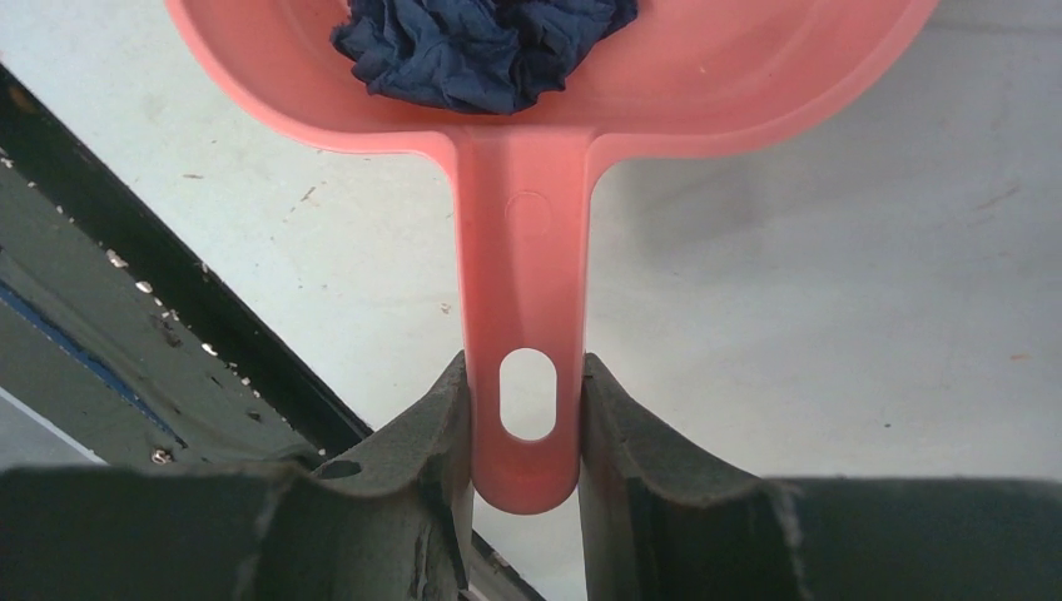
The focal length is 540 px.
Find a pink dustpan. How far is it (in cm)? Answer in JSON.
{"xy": [720, 74], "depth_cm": 11.9}
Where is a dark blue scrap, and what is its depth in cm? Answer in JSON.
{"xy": [458, 55], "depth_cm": 10.7}
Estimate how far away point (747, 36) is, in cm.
11.9
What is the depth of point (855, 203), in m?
0.149
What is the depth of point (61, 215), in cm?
19.1
